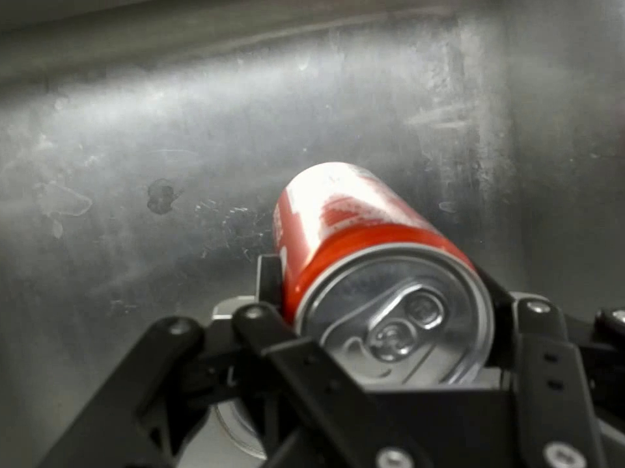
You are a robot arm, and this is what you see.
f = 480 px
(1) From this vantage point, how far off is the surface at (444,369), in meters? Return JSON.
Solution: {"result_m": 0.144}
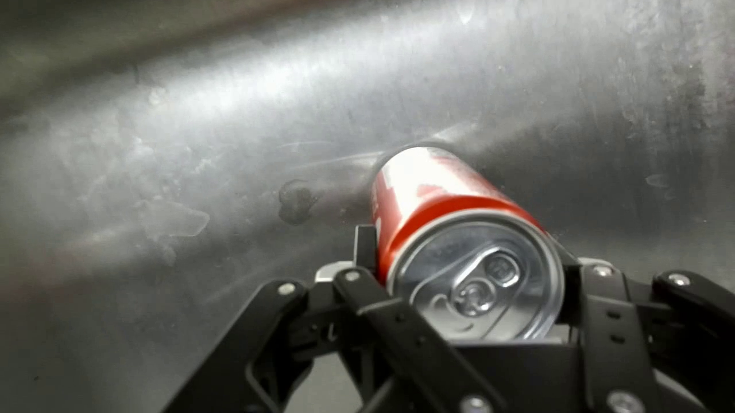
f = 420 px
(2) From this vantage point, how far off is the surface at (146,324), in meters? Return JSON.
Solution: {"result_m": 0.230}
